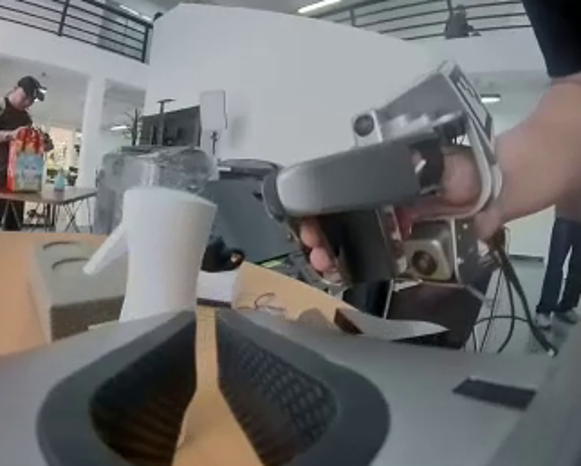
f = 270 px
(1) Estimate the camera's range to the bottle at (163, 248). Reply in plain English.
Solution: Its depth is about 0.7 ft.
(2) Which is farther out, the spot at pixel (221, 37) or the spot at pixel (322, 109)? Reply in plain English.
Solution: The spot at pixel (221, 37), it's more distant.
(3) Estimate the true distance between the bottle at (163, 248) and the spot at pixel (174, 22). Reply in plain English.
Solution: It's about 20.4 ft.
(4) What's the z-distance of the spot at pixel (255, 40) from the camera? Reply in plain English.
Solution: Around 11.2 ft.
(5) Please tell me the depth of the spot at pixel (233, 69) as seen from the camera. Reply in plain English.
Solution: Depth: 12.1 ft.
(6) Estimate how far from the lens the spot at pixel (174, 22) is. Reply in plain English.
Solution: The depth is 13.6 ft.
(7) What's the depth of the spot at pixel (437, 37) in this frame? Reply in plain English.
Solution: Roughly 13.8 ft.
(8) Tell me the distance from the viewpoint to the spot at pixel (100, 27). Reply in plain English.
Solution: Roughly 12.0 ft from the viewpoint.
